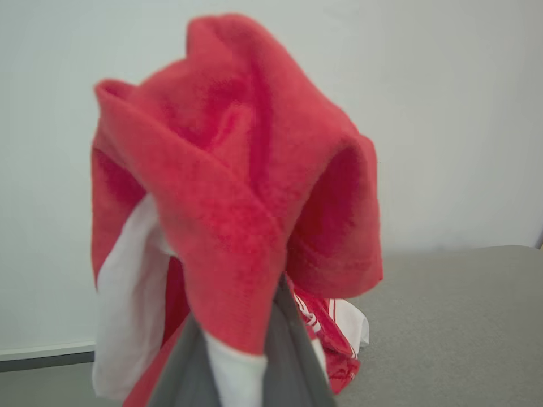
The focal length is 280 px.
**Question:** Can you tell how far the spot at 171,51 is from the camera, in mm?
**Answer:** Depth: 488 mm.

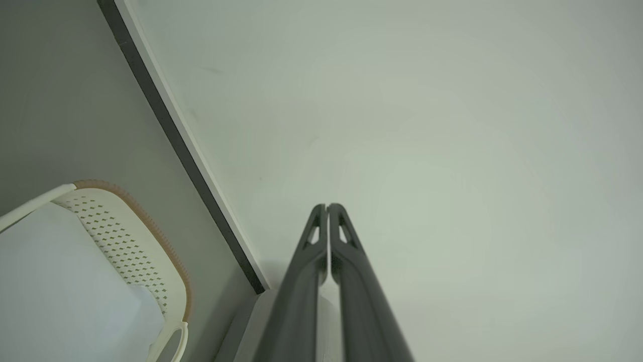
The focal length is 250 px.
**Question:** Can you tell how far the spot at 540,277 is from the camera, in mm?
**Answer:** Depth: 750 mm.

